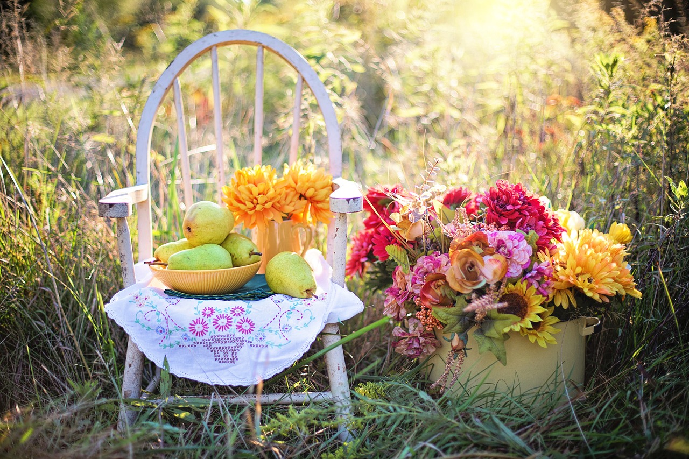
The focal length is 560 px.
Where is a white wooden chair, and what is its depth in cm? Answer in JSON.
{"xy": [142, 192], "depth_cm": 89.7}
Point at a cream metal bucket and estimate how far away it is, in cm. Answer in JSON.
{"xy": [522, 362], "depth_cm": 78.8}
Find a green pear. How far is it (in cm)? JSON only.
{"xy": [201, 258], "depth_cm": 81.2}
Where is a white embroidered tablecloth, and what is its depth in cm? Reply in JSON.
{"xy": [227, 327], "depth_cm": 78.1}
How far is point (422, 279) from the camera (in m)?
0.80
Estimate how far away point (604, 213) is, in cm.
97.9
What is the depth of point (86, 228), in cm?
108.6
